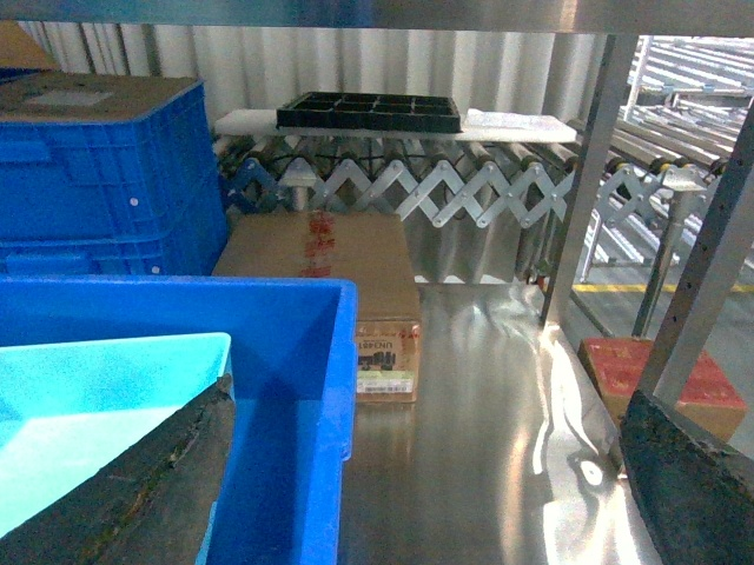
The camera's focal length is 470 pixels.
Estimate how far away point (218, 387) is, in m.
0.097
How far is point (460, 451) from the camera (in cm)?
79.2
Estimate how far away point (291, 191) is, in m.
1.148
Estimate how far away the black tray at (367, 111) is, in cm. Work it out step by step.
Physical span ≈ 48.2 cm
Edge pixels: (278, 108), (457, 115)
Span in pixels = √((457 - 278)² + (115 - 108)²) = 179 px
Distance = focal length × physical span / span in pixels = 470 × 48.2 / 179 = 126.6 cm
